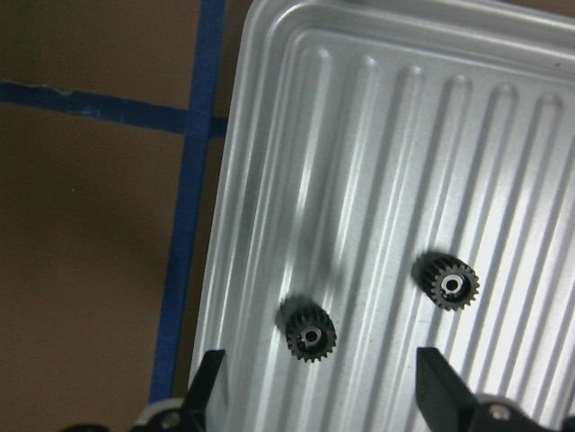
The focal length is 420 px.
(1) Let's figure out how wide the gear at (310, 330) is. Report lengths in centimeters.
Solution: 2.1 centimeters
(2) How far off is the gear at (310, 330) from whoever took this picture? Report lengths in centimeters.
Solution: 18.0 centimeters
